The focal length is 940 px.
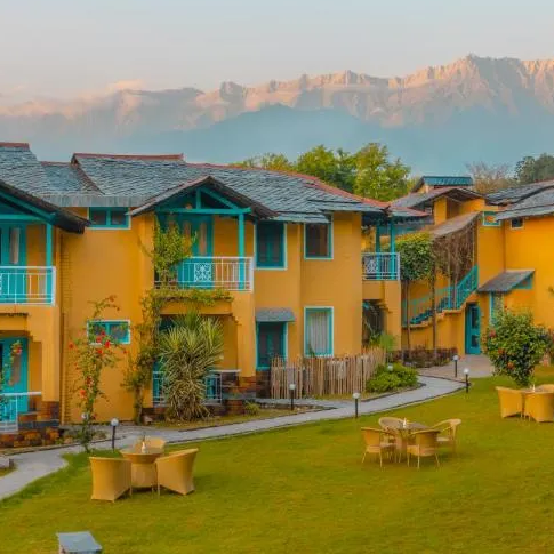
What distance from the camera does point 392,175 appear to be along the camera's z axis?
66175 mm

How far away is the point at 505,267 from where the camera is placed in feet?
127

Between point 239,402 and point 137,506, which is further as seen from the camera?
point 239,402

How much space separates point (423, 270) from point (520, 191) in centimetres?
1054

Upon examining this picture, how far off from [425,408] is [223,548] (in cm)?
1226

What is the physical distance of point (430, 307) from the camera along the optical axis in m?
37.5

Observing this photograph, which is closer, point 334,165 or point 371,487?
point 371,487

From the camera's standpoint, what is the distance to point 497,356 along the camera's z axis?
25.0m

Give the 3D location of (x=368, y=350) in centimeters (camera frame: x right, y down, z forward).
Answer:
(287, 229, 2954)

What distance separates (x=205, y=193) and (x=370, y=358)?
23.4ft

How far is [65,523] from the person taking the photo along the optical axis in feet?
46.0

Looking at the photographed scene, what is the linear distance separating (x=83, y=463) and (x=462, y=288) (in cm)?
2260

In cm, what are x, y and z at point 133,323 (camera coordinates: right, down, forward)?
(-381, 124, 2502)

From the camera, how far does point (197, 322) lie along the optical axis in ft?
78.8

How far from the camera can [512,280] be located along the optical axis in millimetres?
37103

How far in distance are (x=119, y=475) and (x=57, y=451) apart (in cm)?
562

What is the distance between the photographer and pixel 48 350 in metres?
22.5

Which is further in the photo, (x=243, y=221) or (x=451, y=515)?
(x=243, y=221)

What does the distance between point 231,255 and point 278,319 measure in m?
2.39

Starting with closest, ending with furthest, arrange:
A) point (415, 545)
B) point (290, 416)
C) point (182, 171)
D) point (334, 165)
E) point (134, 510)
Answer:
point (415, 545) → point (134, 510) → point (290, 416) → point (182, 171) → point (334, 165)

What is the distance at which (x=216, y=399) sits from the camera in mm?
24942

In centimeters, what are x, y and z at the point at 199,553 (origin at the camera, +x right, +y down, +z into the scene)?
(-101, 359, 1225)

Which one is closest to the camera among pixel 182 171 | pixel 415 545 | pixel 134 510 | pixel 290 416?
pixel 415 545
